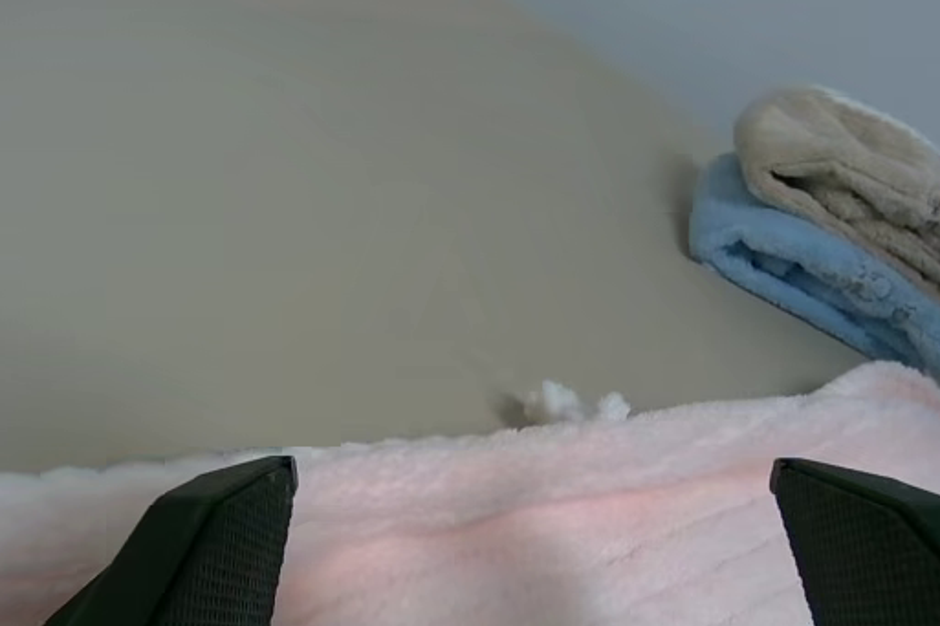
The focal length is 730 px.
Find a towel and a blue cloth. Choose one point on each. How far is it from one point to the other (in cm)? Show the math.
Towel: at (827, 160), depth ≈ 33.6 cm
Blue cloth: at (770, 251), depth ≈ 34.9 cm
Offset across the image ≈ 4.6 cm
Depth offset = 34.9 - 33.6 = 1.3 cm
Distance = sqrt(offset across the image^2 + depth offset^2) = sqrt(4.6^2 + 1.3^2) = 4.8 cm
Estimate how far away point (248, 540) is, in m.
0.09
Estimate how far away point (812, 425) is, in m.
0.26
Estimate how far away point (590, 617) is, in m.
0.16
